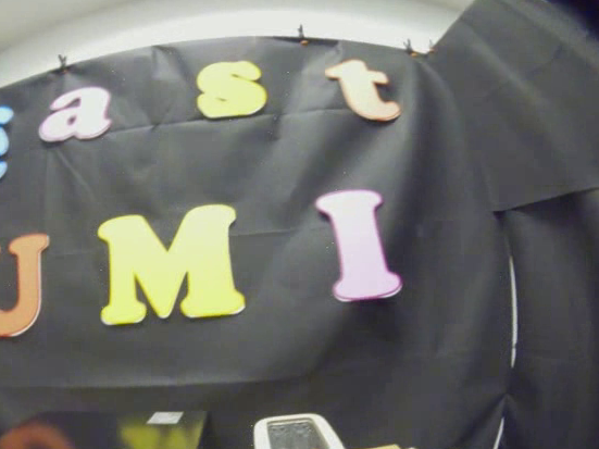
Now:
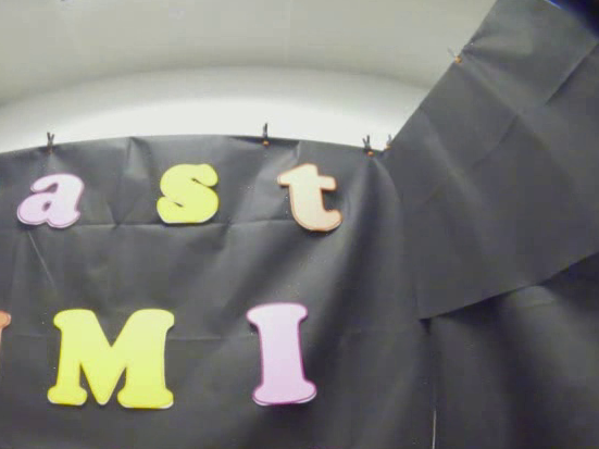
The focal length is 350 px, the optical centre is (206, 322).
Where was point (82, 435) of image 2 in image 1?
[145, 357]
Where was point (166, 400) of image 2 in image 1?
[237, 304]
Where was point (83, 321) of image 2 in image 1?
[132, 228]
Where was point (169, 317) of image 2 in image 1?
[229, 212]
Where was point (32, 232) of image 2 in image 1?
[59, 148]
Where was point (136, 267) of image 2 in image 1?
[184, 165]
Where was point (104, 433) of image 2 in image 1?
[171, 351]
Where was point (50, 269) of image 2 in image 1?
[86, 180]
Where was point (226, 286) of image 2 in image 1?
[288, 176]
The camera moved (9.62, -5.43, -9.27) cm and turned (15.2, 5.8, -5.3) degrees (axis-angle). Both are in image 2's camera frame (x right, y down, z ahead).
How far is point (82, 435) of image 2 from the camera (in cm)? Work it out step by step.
Match in image 1: (145, 357)
Lens distortion: too large to triangulate
Depth by eye ≈ 85.9 cm
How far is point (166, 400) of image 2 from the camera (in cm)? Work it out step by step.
Match in image 1: (237, 304)
Lens distortion: too large to triangulate
Depth by eye ≈ 88.4 cm
